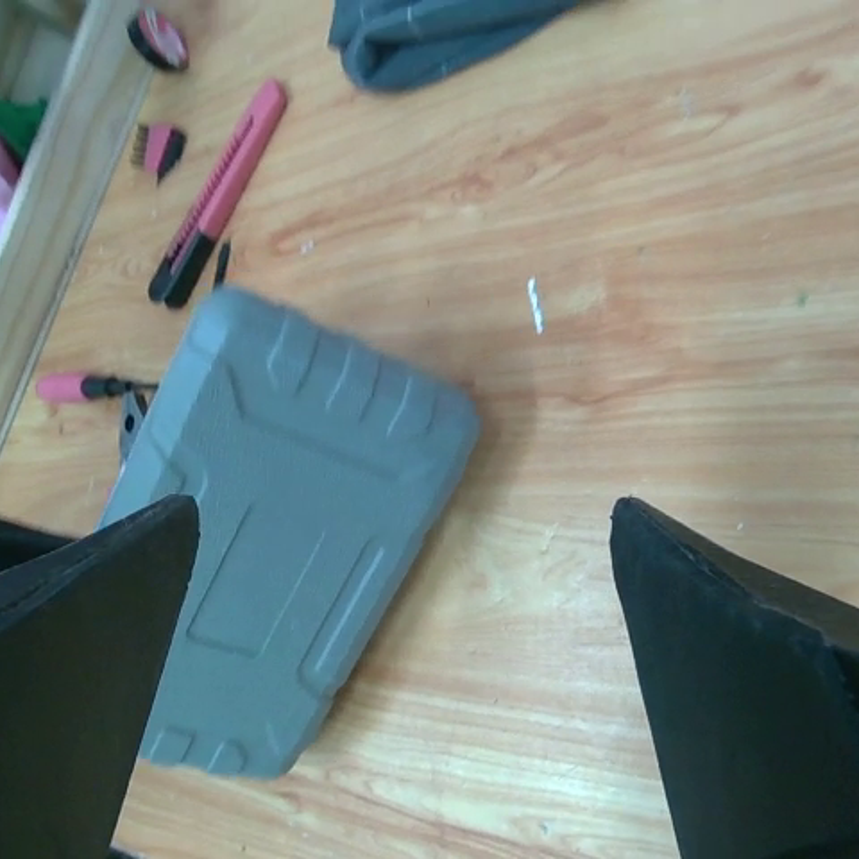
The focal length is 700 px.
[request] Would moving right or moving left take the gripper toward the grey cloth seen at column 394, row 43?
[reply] Left
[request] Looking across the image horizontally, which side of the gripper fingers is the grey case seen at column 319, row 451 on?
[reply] Left
